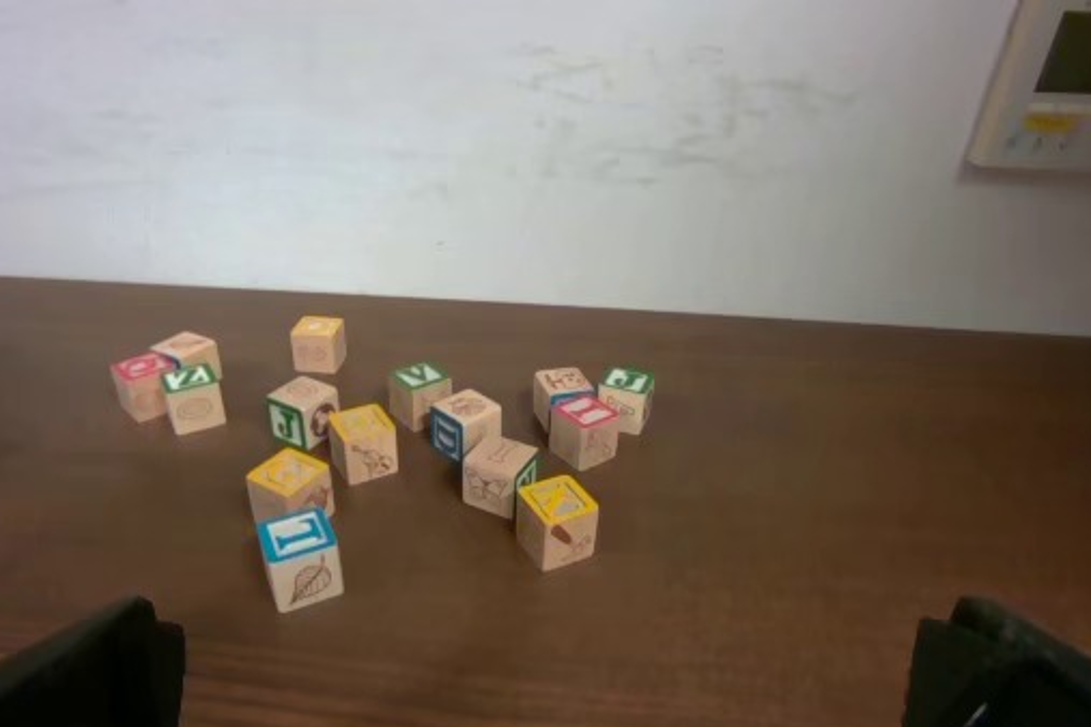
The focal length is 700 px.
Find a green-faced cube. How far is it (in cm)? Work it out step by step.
Pixel: (629, 386)
Endpoints: (626, 368), (626, 431)
Apparent size = 431 - 368 = 63 px
Physical size: about 4.0 cm
Depth = focal length * physical size / apparent size = 700 * 4.0 / 63 = 44.4 cm
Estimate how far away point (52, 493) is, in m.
0.38
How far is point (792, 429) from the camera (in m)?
0.46
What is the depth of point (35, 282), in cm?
63.0
